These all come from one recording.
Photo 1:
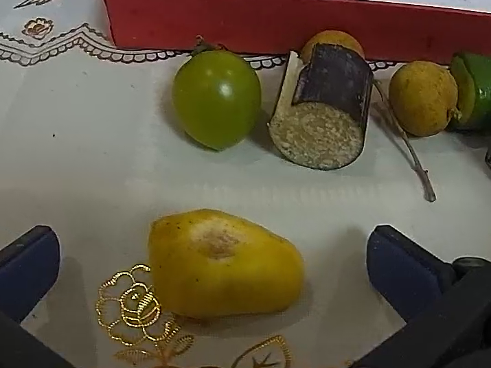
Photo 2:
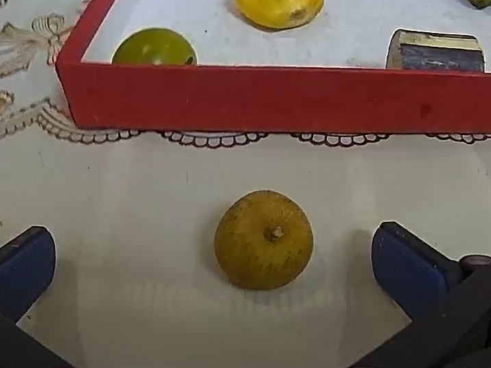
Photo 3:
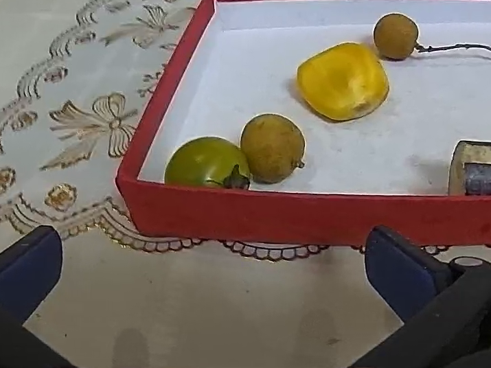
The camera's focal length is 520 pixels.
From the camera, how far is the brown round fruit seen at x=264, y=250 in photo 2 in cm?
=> 13.8 cm
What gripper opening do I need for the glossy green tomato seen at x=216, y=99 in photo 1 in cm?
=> 3.4 cm
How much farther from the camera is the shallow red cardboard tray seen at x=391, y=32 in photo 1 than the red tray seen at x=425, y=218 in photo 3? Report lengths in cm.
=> 3.7 cm
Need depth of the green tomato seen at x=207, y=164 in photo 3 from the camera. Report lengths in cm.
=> 20.2 cm
